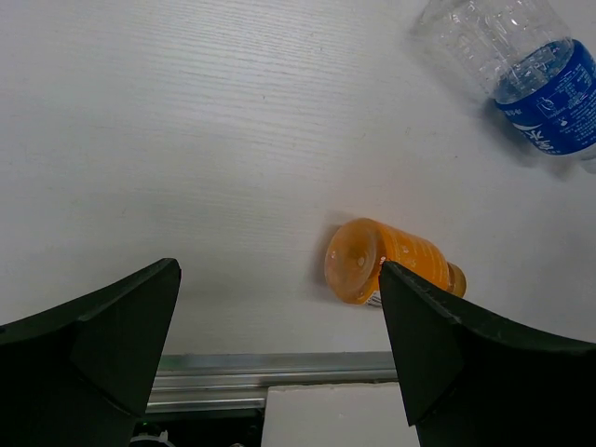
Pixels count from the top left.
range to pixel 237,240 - 288mm
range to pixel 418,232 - 323mm
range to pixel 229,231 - 285mm
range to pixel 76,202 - 256mm
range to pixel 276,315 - 309mm
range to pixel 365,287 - 246mm
